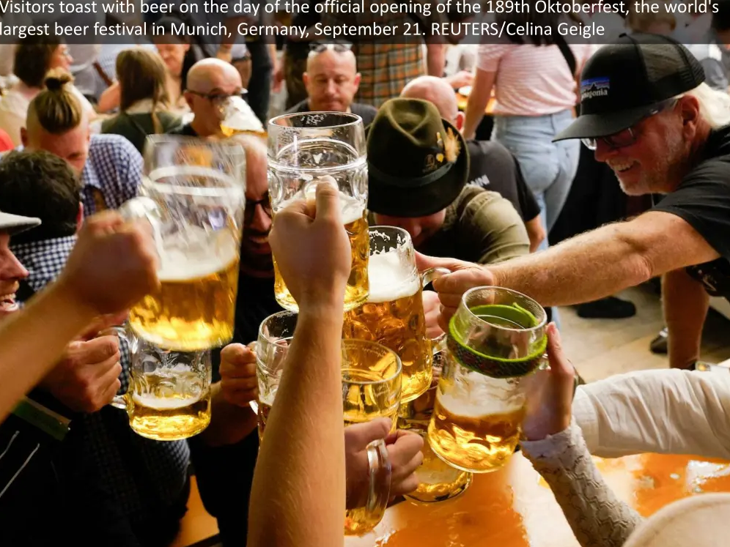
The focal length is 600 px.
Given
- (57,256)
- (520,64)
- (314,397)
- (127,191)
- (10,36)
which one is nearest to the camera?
(314,397)

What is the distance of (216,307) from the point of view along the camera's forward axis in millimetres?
687

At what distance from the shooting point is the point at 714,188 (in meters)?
1.38

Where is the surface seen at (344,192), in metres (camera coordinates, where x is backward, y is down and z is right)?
(-0.74, -0.10, -0.03)

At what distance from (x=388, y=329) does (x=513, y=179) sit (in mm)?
1452

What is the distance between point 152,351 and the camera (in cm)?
93

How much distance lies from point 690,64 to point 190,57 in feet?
9.75

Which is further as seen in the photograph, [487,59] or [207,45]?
[207,45]

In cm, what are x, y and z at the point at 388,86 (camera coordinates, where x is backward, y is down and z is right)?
(-322, -100, 12)

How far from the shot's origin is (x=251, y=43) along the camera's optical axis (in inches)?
159

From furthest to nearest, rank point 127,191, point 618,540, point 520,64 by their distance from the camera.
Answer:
point 520,64 → point 127,191 → point 618,540

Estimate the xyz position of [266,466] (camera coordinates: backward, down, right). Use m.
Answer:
(-0.56, 0.18, -0.09)

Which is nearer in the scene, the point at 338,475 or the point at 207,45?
the point at 338,475

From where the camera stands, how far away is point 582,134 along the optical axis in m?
1.62

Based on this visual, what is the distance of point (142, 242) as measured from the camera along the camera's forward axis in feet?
1.97

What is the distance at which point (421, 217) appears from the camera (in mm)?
1590

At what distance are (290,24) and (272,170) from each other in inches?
134

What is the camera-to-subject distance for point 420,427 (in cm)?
94

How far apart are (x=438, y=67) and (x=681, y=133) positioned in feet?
7.44

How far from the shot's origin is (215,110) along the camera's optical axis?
104 inches

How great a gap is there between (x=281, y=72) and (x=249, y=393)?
11.5 ft

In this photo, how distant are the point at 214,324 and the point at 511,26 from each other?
2.46 metres

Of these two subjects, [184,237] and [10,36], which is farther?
[10,36]
